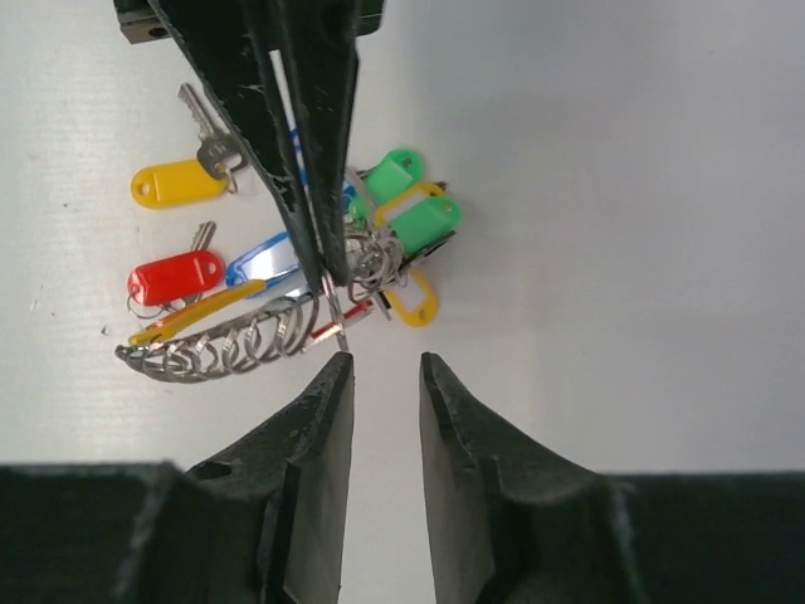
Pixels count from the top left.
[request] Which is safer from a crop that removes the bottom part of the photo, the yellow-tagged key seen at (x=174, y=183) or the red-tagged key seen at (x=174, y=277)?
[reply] The yellow-tagged key.
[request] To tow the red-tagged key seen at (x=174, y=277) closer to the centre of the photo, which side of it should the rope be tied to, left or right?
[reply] Right.
